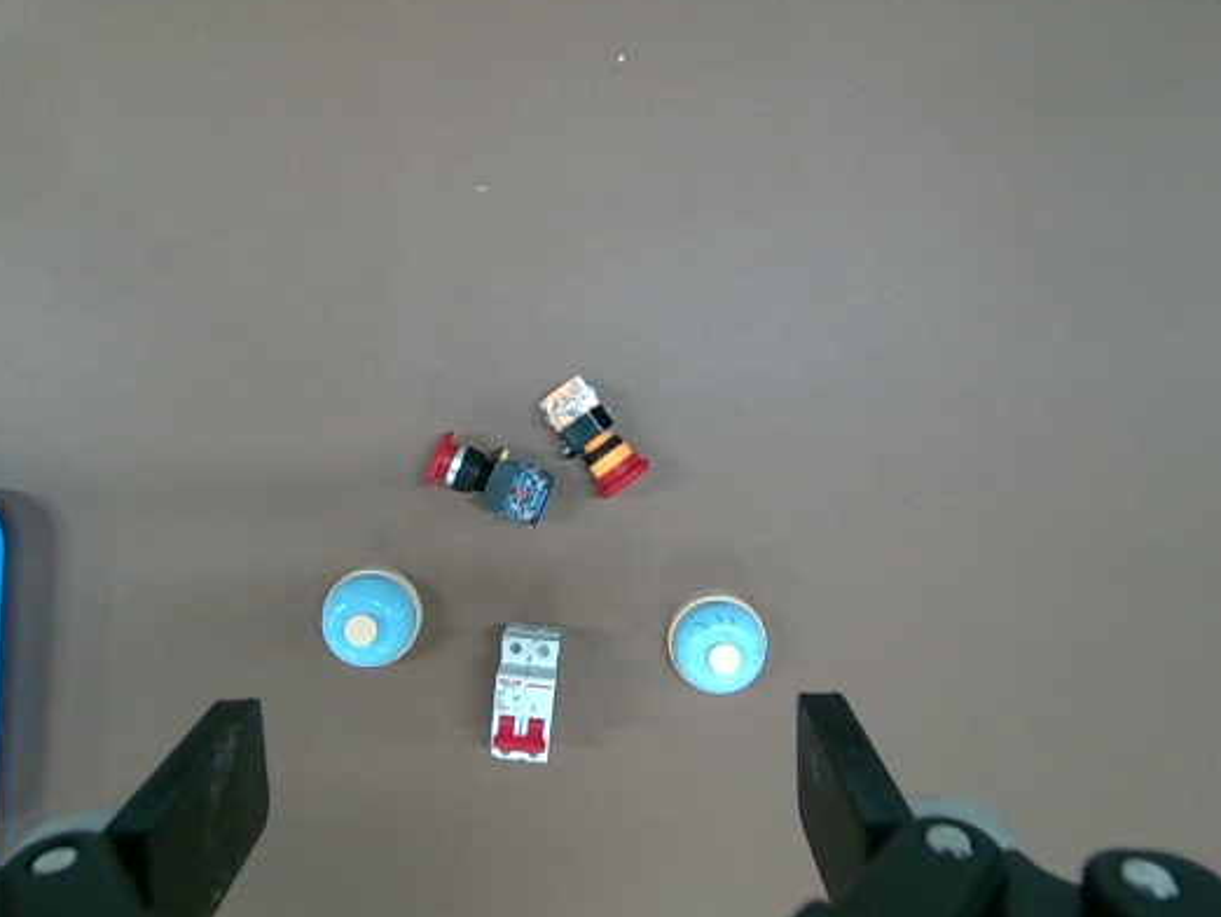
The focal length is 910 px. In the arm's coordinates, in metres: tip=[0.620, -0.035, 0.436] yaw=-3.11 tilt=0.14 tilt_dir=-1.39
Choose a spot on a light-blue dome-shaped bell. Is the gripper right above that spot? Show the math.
Light-blue dome-shaped bell: at (375, 611)
Where the gripper would land: (582, 485)
Gap right in the image ~ -0.130 m
Gap up in the image ~ -0.074 m
Image right, in the arm's axes = (cos(yaw), sin(yaw)) = (cos(-3.11), sin(-3.11)) = (-1.000, -0.032)
Image up, in the arm's axes = (-sin(yaw), cos(yaw)) = (0.032, -1.000)
Move = gap right * image right + gap up * image up = -0.130 * (-1.000, -0.032) + (-0.074) * (0.032, -1.000) = (0.128, 0.078) m
Goal = tip + move = (0.620, -0.035) + (0.128, 0.078) = (0.748, 0.043) m
Length of the move = sqrt(0.128**2 + 0.078**2) = 0.150 m
Lined up (within 0.02 m)? 0.150 >= 0.02, so no
